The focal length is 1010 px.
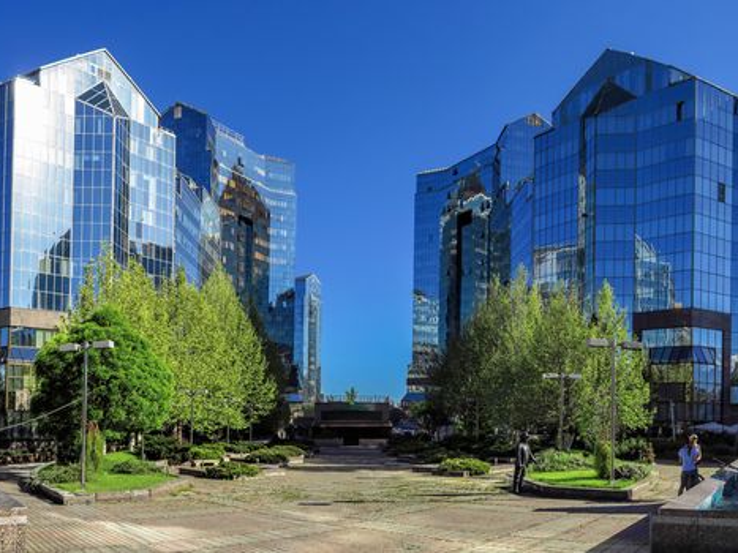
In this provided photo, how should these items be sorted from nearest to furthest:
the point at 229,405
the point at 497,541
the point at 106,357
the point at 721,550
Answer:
the point at 721,550 < the point at 497,541 < the point at 106,357 < the point at 229,405

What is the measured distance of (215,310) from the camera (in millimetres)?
60923

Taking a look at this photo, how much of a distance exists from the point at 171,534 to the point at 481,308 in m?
56.1

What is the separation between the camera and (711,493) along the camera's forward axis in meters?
18.7

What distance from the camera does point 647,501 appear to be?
89.1 feet

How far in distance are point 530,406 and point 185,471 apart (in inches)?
749

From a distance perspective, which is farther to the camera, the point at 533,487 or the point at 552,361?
the point at 552,361

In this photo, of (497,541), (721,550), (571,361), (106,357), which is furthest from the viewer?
(571,361)

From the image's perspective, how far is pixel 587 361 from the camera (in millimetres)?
47699

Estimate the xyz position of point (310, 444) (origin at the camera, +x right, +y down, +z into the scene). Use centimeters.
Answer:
(-409, 1173, 7044)

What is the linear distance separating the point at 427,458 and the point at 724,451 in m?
21.4

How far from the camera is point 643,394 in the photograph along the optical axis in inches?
2001

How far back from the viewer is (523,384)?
164ft

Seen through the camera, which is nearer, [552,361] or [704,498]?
[704,498]

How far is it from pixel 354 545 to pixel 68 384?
67.8 ft

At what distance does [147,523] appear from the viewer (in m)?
21.1

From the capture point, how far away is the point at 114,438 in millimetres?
41339

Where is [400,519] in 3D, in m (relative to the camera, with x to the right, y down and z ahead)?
(0.69, 5.36, 22.37)

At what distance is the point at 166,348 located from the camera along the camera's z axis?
49.6m

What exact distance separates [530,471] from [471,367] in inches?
1376

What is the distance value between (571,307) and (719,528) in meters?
38.4

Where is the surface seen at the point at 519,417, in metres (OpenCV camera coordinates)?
(7.43, 7.02, 50.28)

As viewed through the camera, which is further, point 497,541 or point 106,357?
point 106,357
